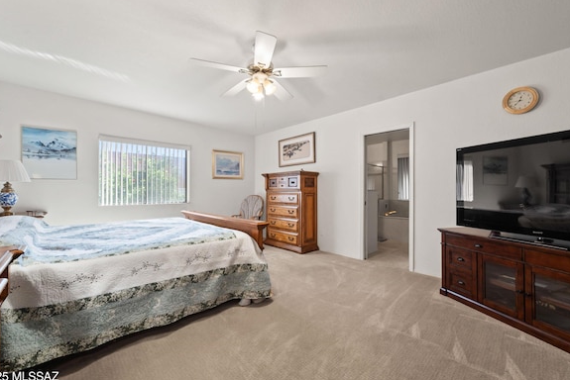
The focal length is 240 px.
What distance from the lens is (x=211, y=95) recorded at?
3.38m

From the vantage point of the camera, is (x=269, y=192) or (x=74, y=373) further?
(x=269, y=192)

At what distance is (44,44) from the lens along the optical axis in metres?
2.21

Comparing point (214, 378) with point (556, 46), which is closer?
point (214, 378)

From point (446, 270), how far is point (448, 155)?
53.8 inches

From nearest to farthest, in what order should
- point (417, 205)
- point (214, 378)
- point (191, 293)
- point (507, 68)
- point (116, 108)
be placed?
1. point (214, 378)
2. point (191, 293)
3. point (507, 68)
4. point (417, 205)
5. point (116, 108)

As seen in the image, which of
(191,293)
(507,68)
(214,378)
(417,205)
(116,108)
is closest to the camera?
(214,378)

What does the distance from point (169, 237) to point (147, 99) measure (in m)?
2.41

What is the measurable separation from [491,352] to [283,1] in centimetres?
284

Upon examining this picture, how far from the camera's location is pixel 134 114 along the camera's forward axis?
13.6ft

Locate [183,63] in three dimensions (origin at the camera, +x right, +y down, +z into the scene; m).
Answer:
(-1.06, -1.33, 2.52)

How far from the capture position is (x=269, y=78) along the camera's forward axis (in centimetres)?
230

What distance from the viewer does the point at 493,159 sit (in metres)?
2.24

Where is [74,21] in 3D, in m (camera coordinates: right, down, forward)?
(-1.65, -1.33, 1.90)

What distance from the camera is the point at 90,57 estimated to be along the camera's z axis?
2.43m

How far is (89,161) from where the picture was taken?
3788mm

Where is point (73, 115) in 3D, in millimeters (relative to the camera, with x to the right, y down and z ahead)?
(-3135, -1118, 3613)

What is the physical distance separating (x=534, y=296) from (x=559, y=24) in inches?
83.9

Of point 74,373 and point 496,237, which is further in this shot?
point 496,237

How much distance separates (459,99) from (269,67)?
90.8 inches

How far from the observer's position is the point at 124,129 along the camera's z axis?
4.06 meters

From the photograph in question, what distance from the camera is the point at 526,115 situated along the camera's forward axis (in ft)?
7.72

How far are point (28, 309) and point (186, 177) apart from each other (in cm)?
359
